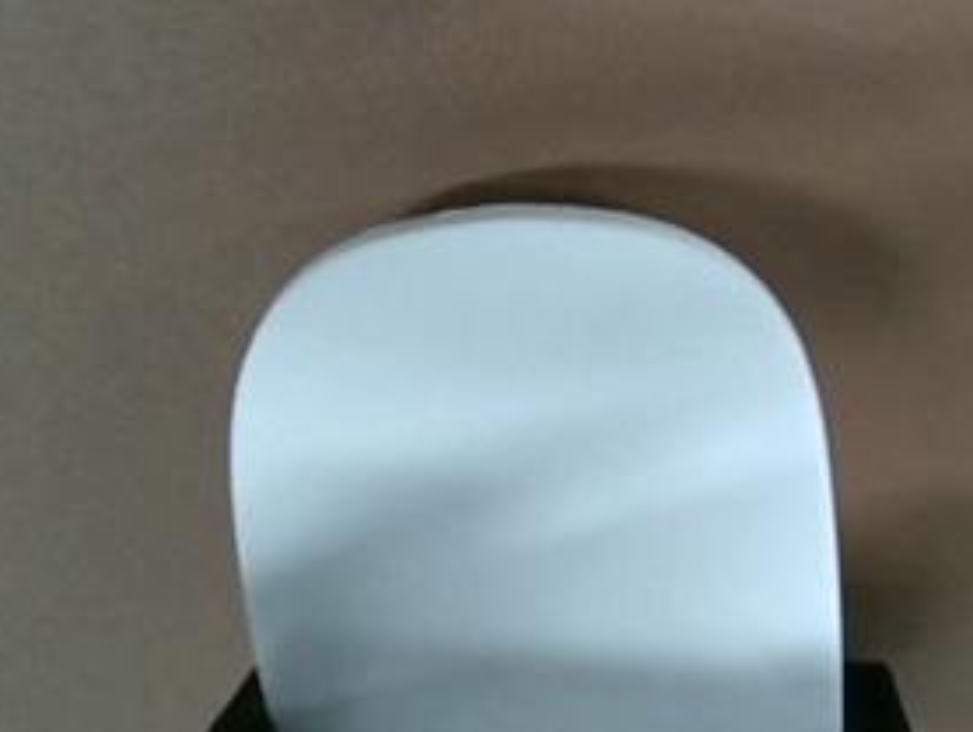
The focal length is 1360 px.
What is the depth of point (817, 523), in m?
0.132
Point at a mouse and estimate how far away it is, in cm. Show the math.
Location: (533, 467)
Endpoints: (249, 624), (837, 593)
Size in the image = sqrt((837 - 249)^2 + (624 - 593)^2) = 589 px
Actual size ≈ 5.9 cm
Depth = focal length * actual size / size in the image = 1360 * 5.9 / 589 = 13.6 cm
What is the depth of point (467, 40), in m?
0.126
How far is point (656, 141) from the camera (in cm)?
12.9
